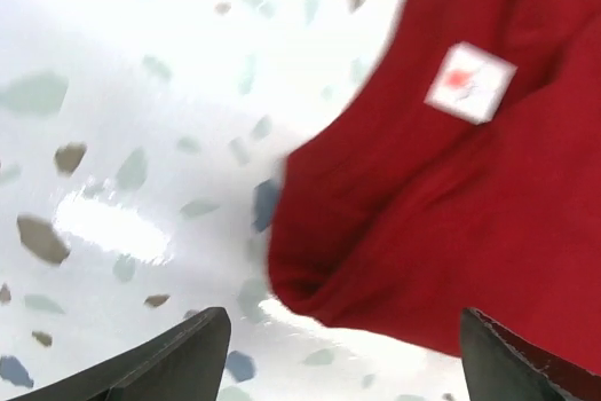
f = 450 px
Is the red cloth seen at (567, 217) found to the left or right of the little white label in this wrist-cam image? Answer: right
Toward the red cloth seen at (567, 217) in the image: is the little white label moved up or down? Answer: down
